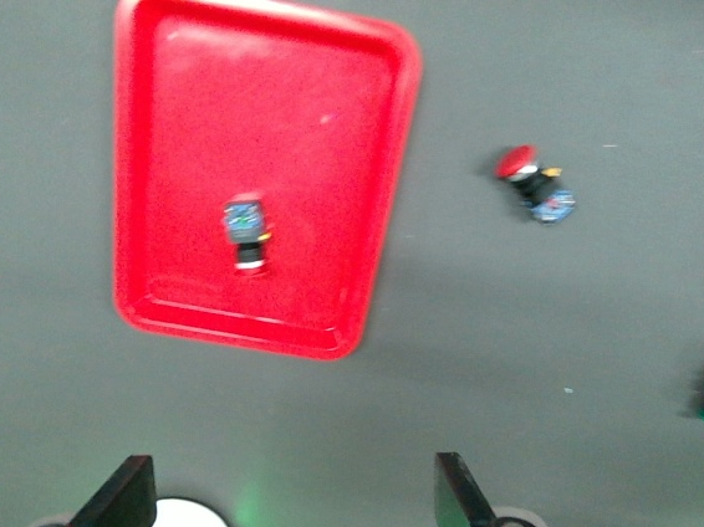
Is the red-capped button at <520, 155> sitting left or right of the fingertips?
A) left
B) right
B) right
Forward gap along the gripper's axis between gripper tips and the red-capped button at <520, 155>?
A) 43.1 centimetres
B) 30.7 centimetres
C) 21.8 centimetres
B) 30.7 centimetres
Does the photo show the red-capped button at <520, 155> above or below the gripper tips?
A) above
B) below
A) above
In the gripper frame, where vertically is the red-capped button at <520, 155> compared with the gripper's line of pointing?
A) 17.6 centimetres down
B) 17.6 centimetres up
B) 17.6 centimetres up
